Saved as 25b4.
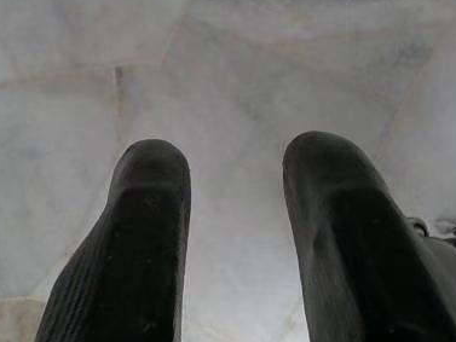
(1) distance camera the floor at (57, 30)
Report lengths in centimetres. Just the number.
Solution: 66.6
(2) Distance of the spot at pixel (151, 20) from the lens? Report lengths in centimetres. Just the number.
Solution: 65.3
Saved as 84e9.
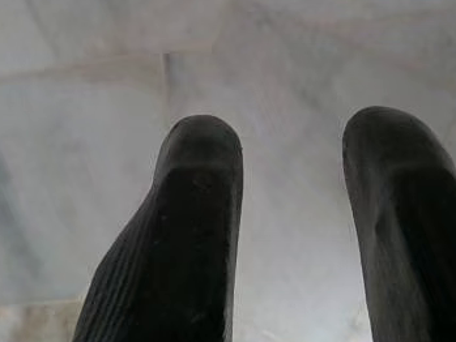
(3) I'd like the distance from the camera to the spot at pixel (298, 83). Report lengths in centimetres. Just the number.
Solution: 64.5
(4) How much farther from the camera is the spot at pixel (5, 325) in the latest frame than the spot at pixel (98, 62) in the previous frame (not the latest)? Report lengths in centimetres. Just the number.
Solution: 10.1
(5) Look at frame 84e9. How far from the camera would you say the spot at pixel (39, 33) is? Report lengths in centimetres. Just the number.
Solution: 71.1
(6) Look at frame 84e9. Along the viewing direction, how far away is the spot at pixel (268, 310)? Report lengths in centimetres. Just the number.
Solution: 68.3
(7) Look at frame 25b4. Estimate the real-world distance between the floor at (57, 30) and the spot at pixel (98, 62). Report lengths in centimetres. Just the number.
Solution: 7.6
